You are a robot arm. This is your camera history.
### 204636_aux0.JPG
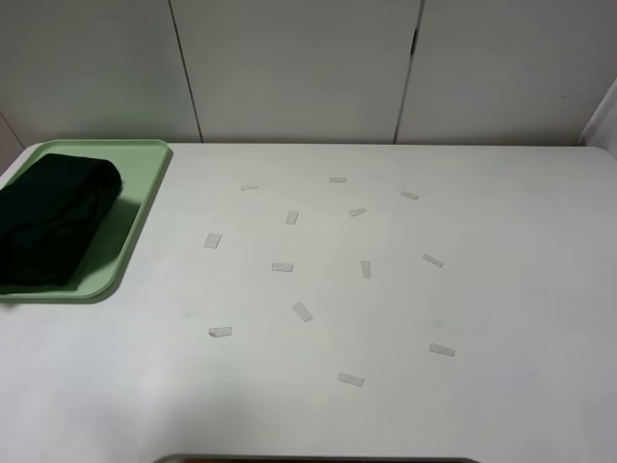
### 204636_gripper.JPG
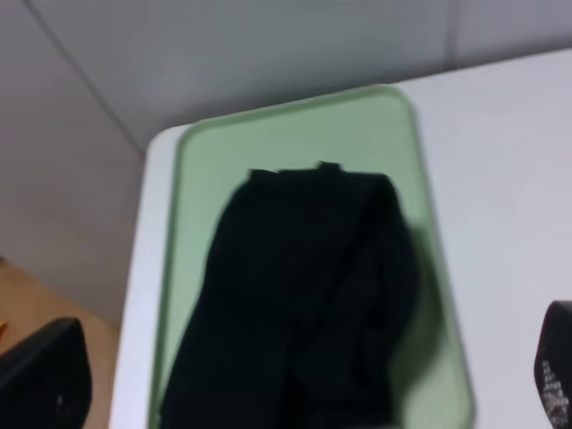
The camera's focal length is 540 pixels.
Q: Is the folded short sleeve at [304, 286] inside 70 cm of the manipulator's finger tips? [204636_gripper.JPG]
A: yes
